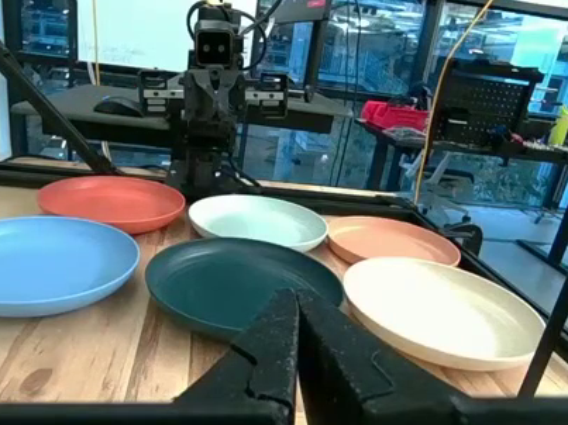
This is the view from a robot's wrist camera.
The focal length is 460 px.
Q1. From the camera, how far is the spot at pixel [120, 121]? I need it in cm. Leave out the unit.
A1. 101.8

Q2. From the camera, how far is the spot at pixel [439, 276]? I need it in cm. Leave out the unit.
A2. 55.2

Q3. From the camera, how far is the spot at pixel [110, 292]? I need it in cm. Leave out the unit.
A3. 40.7

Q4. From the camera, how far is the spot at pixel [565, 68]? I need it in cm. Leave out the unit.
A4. 396.1

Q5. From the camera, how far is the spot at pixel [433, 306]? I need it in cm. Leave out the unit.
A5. 52.4

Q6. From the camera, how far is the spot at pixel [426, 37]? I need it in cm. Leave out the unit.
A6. 354.4

